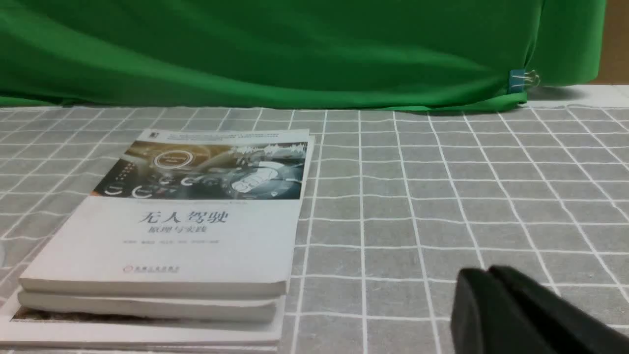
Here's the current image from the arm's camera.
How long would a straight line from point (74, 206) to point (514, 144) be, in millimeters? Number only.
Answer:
470
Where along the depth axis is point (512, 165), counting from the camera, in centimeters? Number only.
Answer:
46.2
